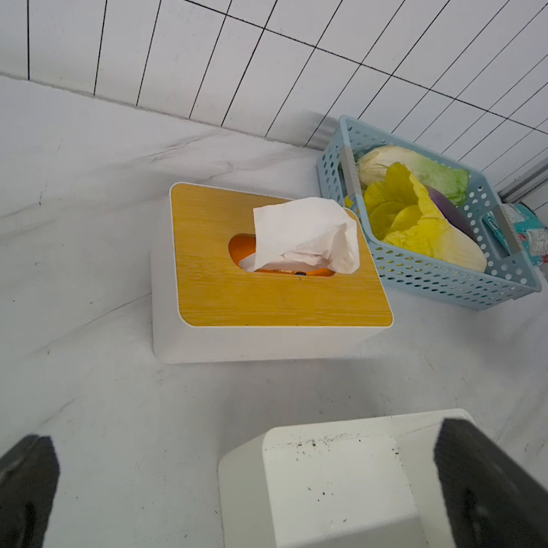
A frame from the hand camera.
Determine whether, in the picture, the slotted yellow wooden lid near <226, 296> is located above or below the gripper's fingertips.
above

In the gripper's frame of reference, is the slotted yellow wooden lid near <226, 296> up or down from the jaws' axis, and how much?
down by 9.0cm

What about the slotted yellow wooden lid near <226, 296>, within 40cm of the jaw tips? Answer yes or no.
yes

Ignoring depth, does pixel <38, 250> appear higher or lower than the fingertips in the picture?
higher

